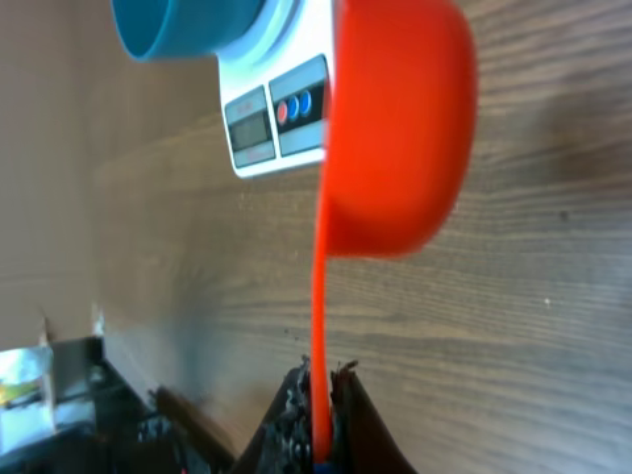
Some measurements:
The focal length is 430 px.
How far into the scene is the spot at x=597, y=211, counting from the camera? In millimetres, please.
168 millimetres

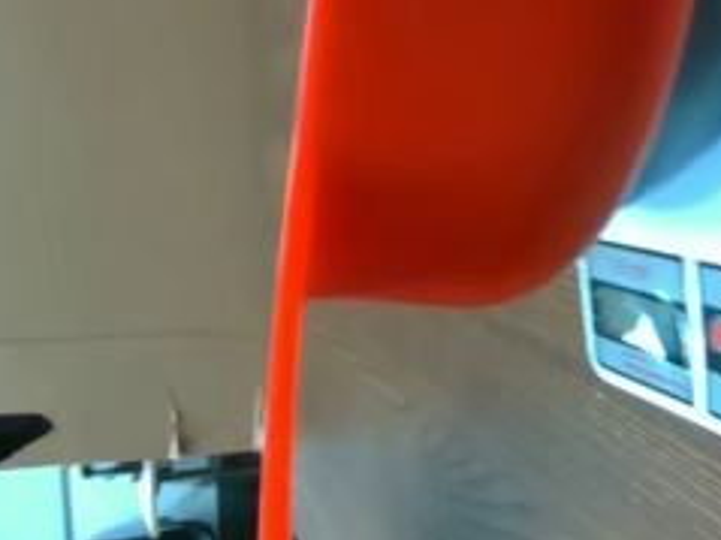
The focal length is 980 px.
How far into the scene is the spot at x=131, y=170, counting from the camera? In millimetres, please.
1053 millimetres

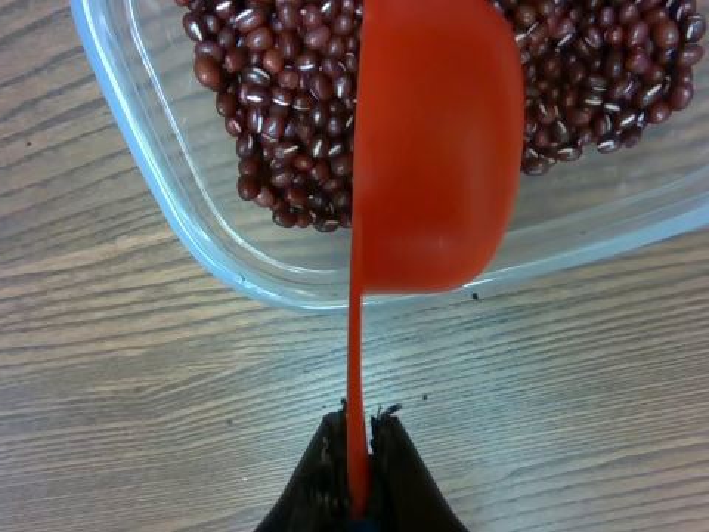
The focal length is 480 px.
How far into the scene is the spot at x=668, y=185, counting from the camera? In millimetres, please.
177 millimetres

